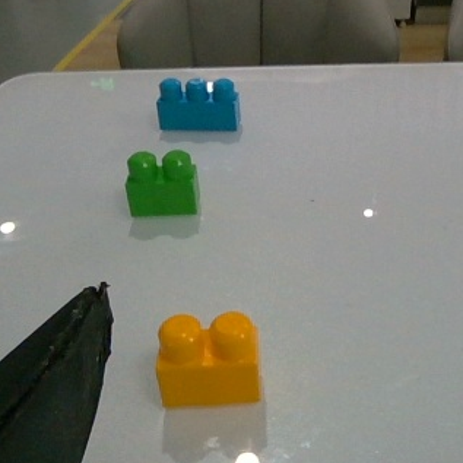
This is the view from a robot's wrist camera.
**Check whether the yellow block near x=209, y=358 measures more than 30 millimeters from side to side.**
yes

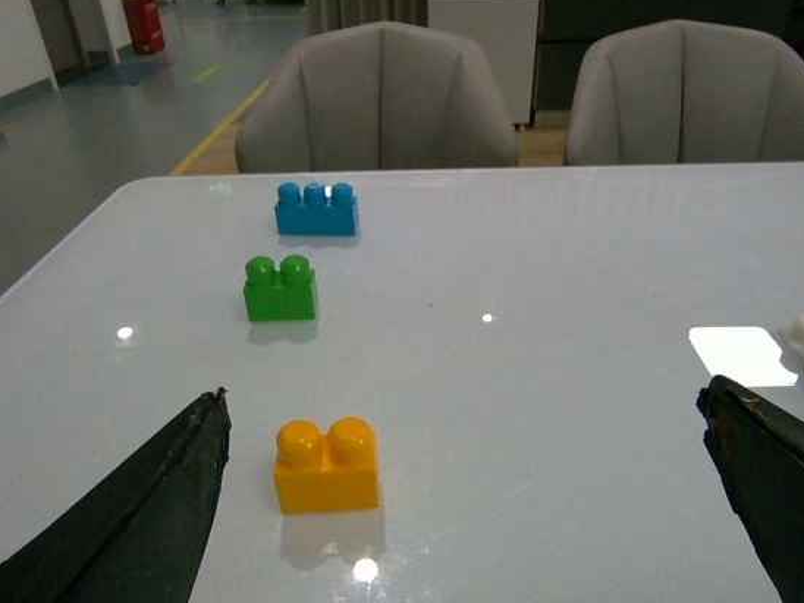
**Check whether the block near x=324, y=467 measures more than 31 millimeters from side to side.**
yes

